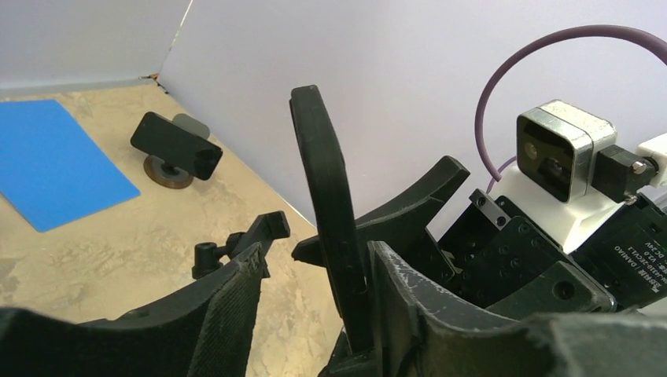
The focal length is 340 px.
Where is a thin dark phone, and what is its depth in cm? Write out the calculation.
Location: (160, 139)
Opposite edges: (168, 163), (184, 130)
Apparent span = √((184 − 168)² + (163 − 130)²) = 37 px
True span ≈ 6.6 cm
Depth = focal length × true span / apparent span = 340 × 6.6 / 37 = 60.6 cm
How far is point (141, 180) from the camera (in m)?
0.609
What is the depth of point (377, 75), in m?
0.727
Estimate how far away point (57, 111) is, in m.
0.575
